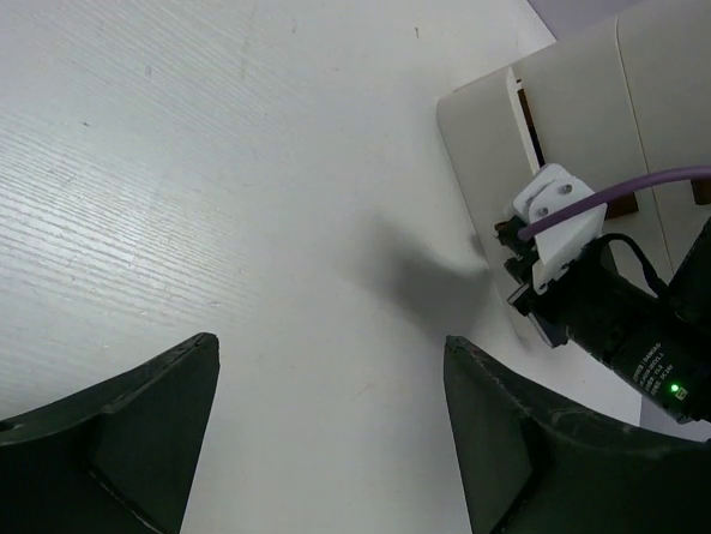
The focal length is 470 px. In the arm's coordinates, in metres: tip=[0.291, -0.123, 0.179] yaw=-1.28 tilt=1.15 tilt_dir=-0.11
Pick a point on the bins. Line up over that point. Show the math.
Bins: pixel (487, 144)
Going straight down, the gripper lands at: (152, 345)
Gap right in the picture ≈ 0.268 m
Gap up in the picture ≈ 0.181 m
Picture right, in the arm's axes = (cos(yaw), sin(yaw)) = (cos(-1.28), sin(-1.28)) = (0.287, -0.958)
Picture up, in the arm's axes = (-sin(yaw), cos(yaw)) = (0.958, 0.287)
Move = gap right × picture right + gap up × picture up = 0.268 × (0.287, -0.958) + 0.181 × (0.958, 0.287) = (0.250, -0.205) m
Goal = tip + move = (0.291, -0.123) + (0.250, -0.205) = (0.541, -0.328) m
Length of the move = √(0.250² + (-0.205)²) = 0.323 m
Lined up before moving (within 0.02 m)? 0.323 ≥ 0.02, so no
